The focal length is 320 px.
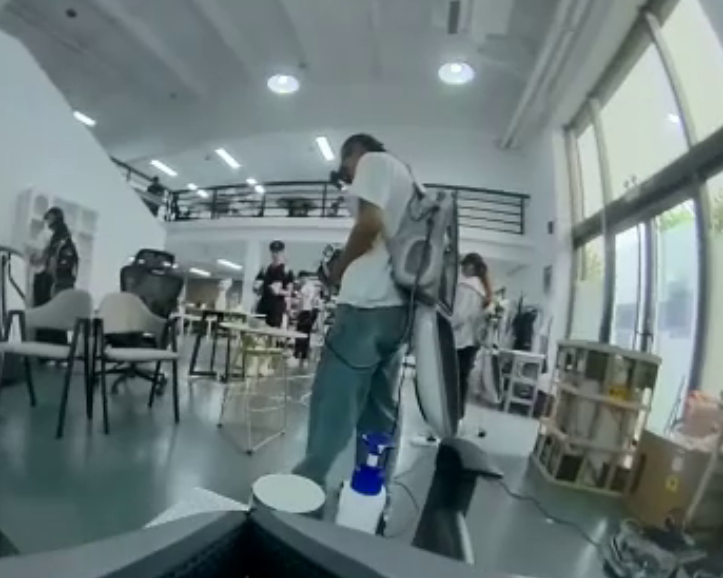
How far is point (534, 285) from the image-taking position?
5612 mm

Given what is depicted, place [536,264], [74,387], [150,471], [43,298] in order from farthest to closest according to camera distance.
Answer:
1. [536,264]
2. [43,298]
3. [74,387]
4. [150,471]

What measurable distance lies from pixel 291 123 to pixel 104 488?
7563 mm

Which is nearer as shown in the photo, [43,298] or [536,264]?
[43,298]

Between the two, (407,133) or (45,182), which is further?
(407,133)

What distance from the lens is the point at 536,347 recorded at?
4730mm

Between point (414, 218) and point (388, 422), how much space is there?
756 millimetres

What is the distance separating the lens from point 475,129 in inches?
257.40

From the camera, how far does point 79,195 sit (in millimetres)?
2951

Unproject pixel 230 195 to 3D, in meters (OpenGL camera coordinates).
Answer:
(-2.838, 2.240, -6.861)

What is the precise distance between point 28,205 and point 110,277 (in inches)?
62.38

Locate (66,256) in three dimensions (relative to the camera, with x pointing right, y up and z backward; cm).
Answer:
(-275.2, 46.6, -223.3)

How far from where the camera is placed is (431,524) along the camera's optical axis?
0.829 feet

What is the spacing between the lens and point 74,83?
4777 millimetres

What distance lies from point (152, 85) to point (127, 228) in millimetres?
4131

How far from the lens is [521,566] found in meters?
0.958

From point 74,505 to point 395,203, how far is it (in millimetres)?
1559

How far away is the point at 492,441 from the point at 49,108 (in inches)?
228.69

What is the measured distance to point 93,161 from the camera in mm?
3191

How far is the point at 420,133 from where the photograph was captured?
6778mm

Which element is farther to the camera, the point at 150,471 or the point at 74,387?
the point at 74,387

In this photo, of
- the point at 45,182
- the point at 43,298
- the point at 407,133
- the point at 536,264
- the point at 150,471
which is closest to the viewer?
the point at 150,471

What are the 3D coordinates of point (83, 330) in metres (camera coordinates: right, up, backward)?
(-1.428, -0.160, -1.232)
